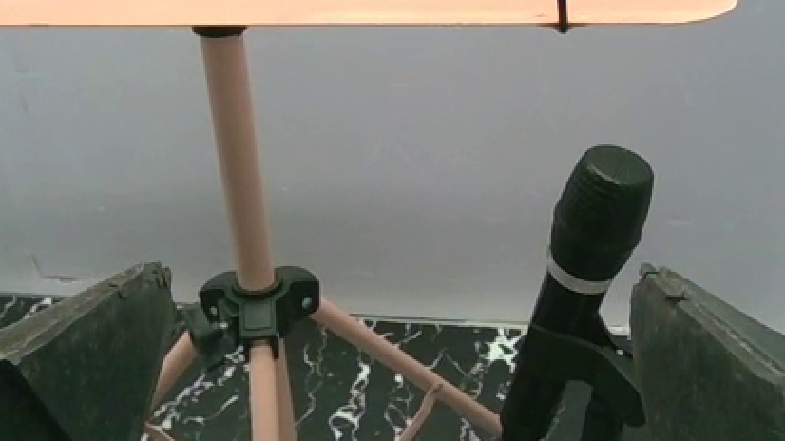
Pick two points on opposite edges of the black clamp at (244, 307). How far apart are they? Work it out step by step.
Physical size: about 7.0 cm
Edge pixels: (190, 331), (316, 278)
Size in pixels = sqrt((316 - 190)^2 + (331 - 278)^2) = 137 px
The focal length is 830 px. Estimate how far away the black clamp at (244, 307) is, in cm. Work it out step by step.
Depth = focal length * physical size / size in pixels = 830 * 7.0 / 137 = 42.4 cm
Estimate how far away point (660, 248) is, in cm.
78.6
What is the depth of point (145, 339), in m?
0.139
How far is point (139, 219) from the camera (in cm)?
83.0
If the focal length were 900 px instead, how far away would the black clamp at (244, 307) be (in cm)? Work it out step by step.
Depth = focal length * physical size / size in pixels = 900 * 7.0 / 137 = 46.0 cm
